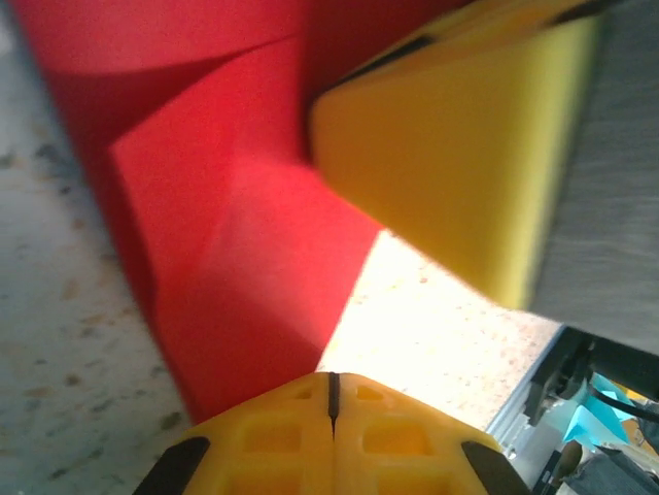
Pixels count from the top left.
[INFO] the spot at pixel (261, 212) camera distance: 2.6 in
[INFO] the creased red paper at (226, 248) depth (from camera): 2.6 in
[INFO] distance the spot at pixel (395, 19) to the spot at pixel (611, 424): 31.7 in
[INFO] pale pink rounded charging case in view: No
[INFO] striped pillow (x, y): Not found
